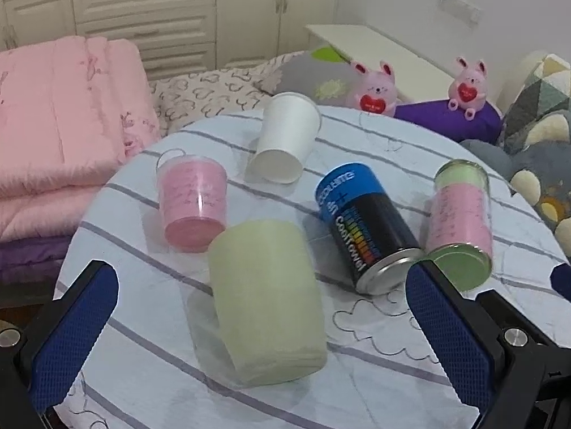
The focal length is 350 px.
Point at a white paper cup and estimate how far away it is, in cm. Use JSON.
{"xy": [285, 139], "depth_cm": 36.0}
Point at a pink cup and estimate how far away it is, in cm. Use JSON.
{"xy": [192, 200], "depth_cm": 28.5}
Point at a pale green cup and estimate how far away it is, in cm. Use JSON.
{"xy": [263, 309], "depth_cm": 20.3}
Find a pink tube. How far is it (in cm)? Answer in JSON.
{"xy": [461, 223], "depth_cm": 26.3}
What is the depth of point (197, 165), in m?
0.308
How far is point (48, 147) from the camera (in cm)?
68.6
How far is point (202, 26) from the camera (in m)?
1.829
